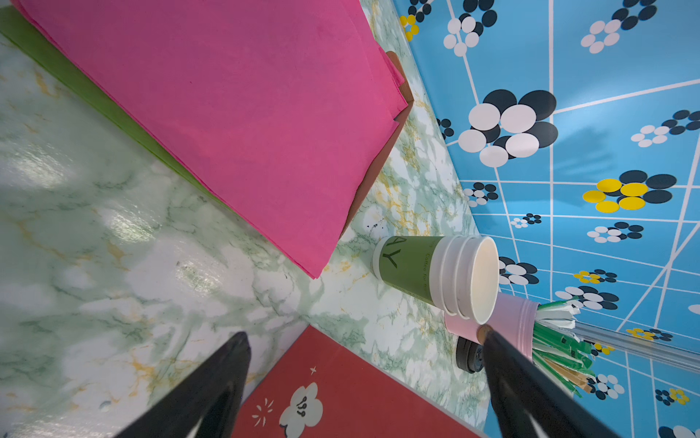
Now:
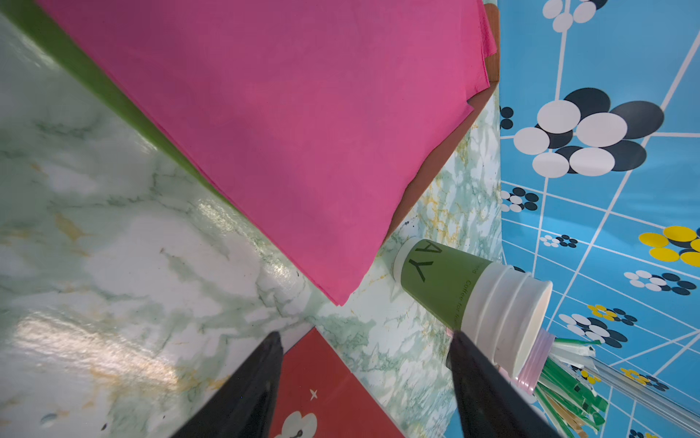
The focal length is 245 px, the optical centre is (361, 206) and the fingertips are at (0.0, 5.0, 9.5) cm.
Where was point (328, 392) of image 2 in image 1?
[324, 364]
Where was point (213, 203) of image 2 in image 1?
[211, 223]
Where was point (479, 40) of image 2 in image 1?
[390, 75]
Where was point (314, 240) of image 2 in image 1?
[284, 227]
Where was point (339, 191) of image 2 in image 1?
[297, 192]
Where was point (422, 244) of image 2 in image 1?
[391, 239]
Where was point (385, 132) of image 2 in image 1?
[326, 149]
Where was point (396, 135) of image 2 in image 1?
[336, 150]
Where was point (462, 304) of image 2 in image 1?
[426, 274]
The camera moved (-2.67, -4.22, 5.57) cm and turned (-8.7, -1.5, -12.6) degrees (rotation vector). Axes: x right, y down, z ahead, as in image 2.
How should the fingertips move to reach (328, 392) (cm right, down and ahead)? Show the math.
Same point in image 1: (324, 364)
Lens distortion: small
With the camera's turn undone = (324, 364) rotated by (8.7, 1.5, 12.6) degrees = (306, 305)
Disparity in y = 305 - 392 = -87 px
Pixels from centre = 305 - 206 = 99 px
Depth = (focal length * move down - pixels from centre * move ahead) / disparity = (245 * (-4.22) - 99 * 5.57) / (-87) = (-1033.9 - 551.43) / (-87) = -1585.33 / (-87) = 18.2 cm
Right of the camera ~ -2.5 cm
Down from the camera ~ 13.0 cm
From the fingertips = (right, down, depth) - fingertips = (-2.5, 13.0, 18.2) - (0.0, 5.0, 9.5) = (-2.5, 8.0, 8.7) cm
Between the fingers? no
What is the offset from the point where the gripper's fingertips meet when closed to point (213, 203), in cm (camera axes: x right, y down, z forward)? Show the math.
Same point in image 1: (211, 223)
Lens distortion: small
With the camera's turn undone = (211, 223) rotated by (8.7, 1.5, 12.6) degrees = (222, 154)
Disparity in y = 154 - 203 = -49 px
Pixels from centre = 154 - 206 = -52 px
Depth = (focal length * move down - pixels from centre * move ahead) / disparity = (245 * (-4.22) - (-52) * 5.57) / (-49) = (-1033.9 - (-289.64)) / (-49) = -744.26 / (-49) = 15.2 cm
Right of the camera = (x - centre x) * depth / focal length = (213 - 361) * 15.2 / 245 = -9.2 cm
Down from the camera = (y - centre y) * depth / focal length = (203 - 206) * 15.2 / 245 = -0.2 cm
From the fingertips = (right, down, depth) - fingertips = (-9.2, -0.2, 15.2) - (0.0, 5.0, 9.5) = (-9.2, -5.2, 5.7) cm
Between the fingers? no
